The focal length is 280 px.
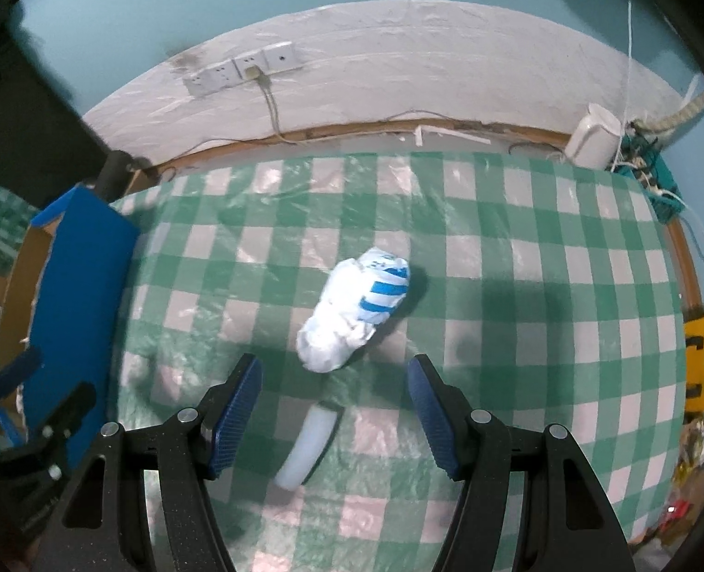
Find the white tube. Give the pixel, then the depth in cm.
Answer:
(310, 446), 17.5 cm

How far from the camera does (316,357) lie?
18.3cm

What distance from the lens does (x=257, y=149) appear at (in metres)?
0.822

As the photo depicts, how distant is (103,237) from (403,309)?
32.4 cm

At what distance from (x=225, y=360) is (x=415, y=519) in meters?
0.195

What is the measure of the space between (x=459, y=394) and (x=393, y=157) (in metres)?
0.212

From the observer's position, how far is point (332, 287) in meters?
0.184

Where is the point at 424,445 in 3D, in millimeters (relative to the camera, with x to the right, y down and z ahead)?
(54, 115, 178)

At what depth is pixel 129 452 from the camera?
0.172ft

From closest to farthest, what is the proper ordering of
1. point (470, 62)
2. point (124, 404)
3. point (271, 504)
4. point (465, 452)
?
point (465, 452) < point (271, 504) < point (124, 404) < point (470, 62)

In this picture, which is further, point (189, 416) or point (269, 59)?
point (269, 59)

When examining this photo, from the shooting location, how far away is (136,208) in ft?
0.956

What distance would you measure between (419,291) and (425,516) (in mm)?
176

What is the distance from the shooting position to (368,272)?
17.5cm

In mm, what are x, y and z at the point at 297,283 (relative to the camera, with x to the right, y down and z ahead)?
(-44, -2, 229)

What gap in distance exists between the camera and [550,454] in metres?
0.054

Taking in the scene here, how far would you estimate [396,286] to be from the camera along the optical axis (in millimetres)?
174

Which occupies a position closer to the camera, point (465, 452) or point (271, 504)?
point (465, 452)
